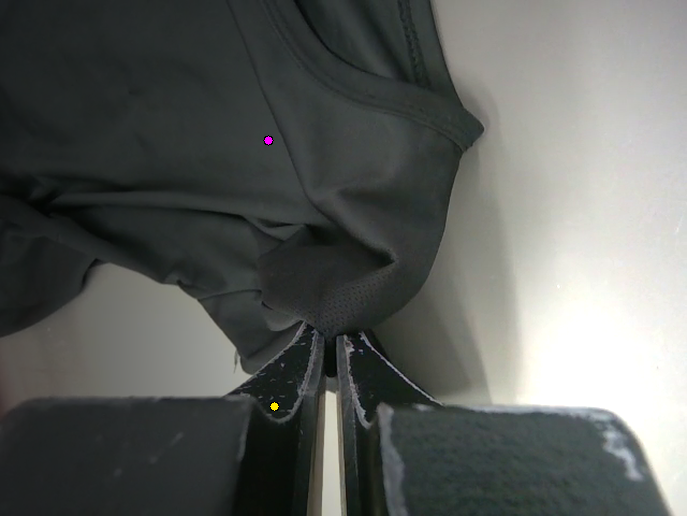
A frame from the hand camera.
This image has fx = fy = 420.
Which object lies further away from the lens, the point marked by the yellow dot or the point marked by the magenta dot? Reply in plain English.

The point marked by the magenta dot lies farther out.

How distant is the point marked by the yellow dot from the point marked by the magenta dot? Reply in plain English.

Looks like 17.5cm.

